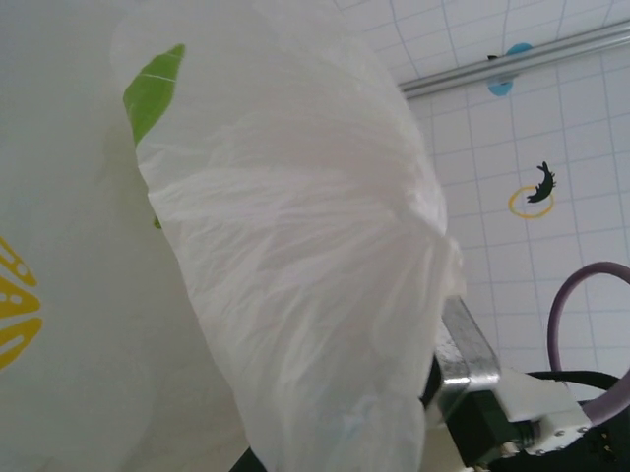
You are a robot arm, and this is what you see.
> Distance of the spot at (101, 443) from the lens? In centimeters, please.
Around 22.7 centimeters
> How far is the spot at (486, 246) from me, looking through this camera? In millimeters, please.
Around 799 millimeters
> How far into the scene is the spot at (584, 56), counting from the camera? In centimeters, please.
Around 74.3 centimeters
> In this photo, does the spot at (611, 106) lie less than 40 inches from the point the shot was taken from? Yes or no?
Yes
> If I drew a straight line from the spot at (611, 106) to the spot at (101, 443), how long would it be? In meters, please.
Around 0.927 meters
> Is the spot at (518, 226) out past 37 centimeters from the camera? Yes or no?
Yes
